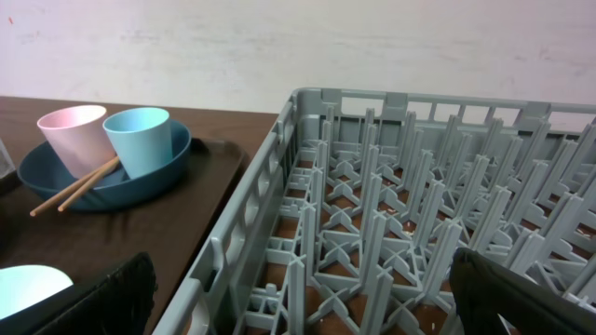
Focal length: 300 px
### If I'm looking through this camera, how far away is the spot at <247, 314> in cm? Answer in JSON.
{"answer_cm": 23.5}

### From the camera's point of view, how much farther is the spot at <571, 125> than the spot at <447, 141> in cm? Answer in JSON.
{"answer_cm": 9.2}

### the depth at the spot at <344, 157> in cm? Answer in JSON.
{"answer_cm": 46.0}

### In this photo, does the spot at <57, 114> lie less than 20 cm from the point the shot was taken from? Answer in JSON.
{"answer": false}

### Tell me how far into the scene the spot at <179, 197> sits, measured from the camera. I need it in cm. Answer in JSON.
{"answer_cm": 38.1}

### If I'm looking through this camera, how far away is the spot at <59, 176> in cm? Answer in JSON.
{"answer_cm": 39.5}

